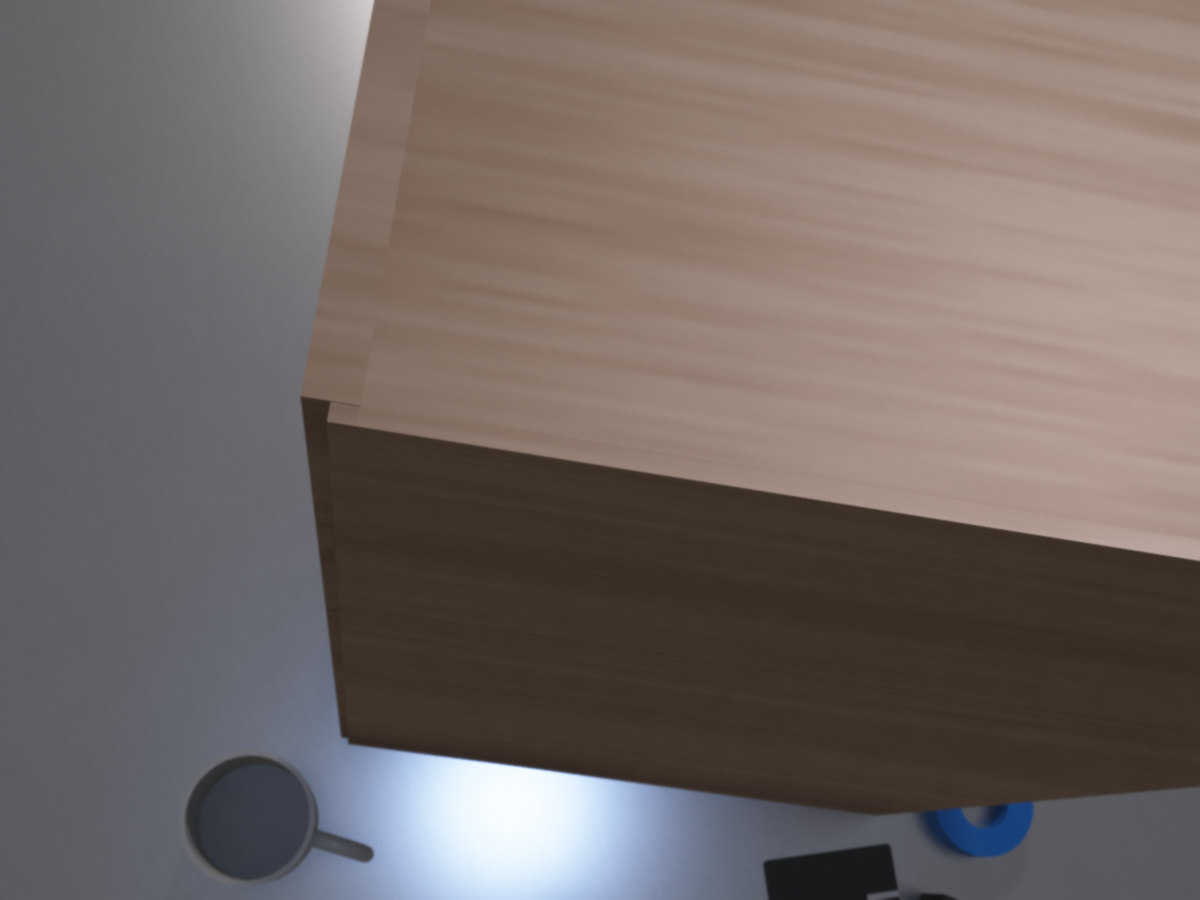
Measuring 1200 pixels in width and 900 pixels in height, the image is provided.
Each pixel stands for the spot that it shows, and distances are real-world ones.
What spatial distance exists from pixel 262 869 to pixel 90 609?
193 millimetres

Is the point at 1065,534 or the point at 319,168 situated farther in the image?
the point at 319,168

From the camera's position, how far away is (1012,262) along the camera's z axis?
281 mm

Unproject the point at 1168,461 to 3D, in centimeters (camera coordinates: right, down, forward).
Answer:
(10.3, 0.2, 27.5)

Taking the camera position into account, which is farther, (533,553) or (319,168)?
(319,168)

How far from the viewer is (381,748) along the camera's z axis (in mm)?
943

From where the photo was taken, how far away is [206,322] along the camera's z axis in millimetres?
1000

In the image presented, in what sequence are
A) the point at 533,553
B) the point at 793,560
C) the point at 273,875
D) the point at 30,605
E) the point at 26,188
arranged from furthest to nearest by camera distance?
the point at 26,188 → the point at 30,605 → the point at 273,875 → the point at 533,553 → the point at 793,560

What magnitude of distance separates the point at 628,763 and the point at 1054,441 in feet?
1.924

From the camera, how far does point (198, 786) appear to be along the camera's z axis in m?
0.855

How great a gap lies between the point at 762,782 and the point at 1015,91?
1.992ft

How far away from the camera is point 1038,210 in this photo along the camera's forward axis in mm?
285

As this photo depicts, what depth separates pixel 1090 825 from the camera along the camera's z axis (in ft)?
3.294

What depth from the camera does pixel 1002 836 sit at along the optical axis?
97.3 centimetres

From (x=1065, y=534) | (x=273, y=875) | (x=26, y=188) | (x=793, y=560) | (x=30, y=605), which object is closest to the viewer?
(x=1065, y=534)

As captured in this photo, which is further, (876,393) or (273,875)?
(273,875)

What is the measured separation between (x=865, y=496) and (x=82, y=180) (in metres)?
0.866

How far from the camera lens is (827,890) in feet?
3.167

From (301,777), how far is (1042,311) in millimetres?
660

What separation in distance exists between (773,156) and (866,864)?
2.551 ft

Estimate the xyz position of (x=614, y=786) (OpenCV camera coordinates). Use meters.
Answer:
(0.009, 0.214, 0.962)

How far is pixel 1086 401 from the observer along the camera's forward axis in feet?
0.905

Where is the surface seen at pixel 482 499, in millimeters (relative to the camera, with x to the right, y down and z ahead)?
(-23, 10, 292)
